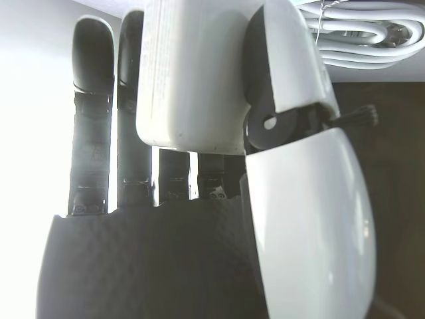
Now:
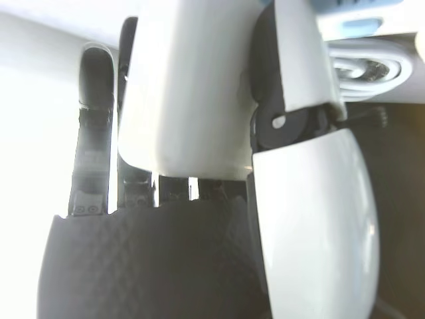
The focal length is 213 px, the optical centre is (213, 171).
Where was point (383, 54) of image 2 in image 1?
[405, 15]
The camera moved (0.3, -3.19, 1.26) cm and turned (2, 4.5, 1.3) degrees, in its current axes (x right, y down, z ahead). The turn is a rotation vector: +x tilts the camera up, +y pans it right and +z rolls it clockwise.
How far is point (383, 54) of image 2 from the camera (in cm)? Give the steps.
Match in image 1: (405, 15)
Lens distortion: too large to triangulate
Estimated depth ≈ 17.2 cm
